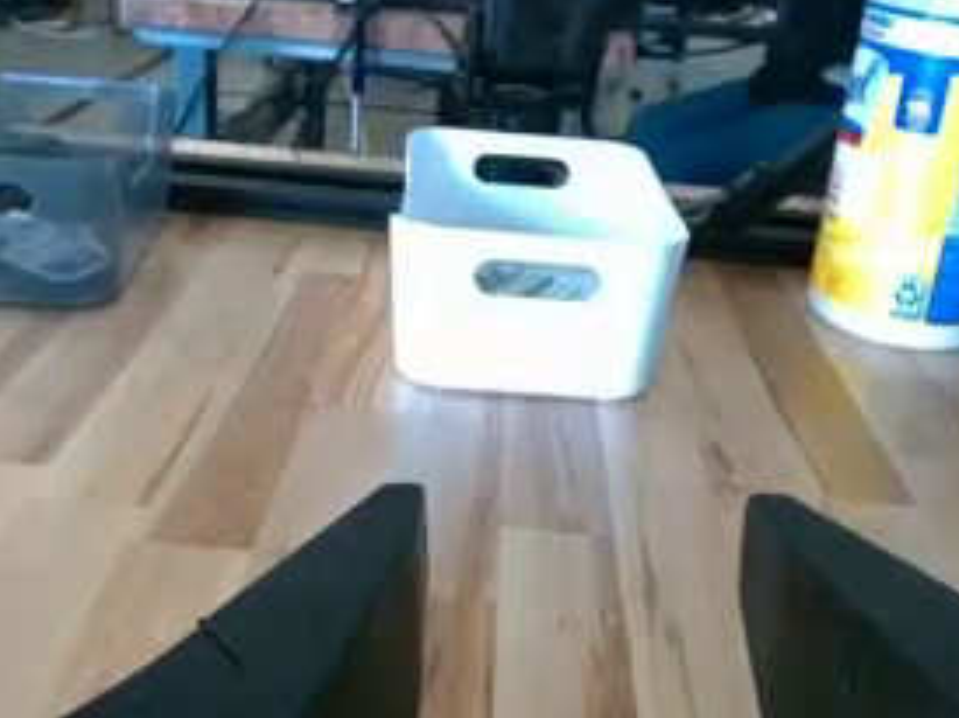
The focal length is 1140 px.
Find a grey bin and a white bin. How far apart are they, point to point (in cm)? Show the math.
Grey bin: pixel (12, 166), depth ~ 53.9 cm
White bin: pixel (554, 260), depth ~ 51.2 cm
Difference in the image plane ~ 26.2 cm
Depth difference = 53.9 - 51.2 = 2.7 cm
Distance = sqrt(difference in the image plane**2 + depth difference**2) = sqrt(26.2**2 + 2.7**2) = 26.3 cm
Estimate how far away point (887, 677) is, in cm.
7.7
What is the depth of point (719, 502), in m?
0.469
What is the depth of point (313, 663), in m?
0.069
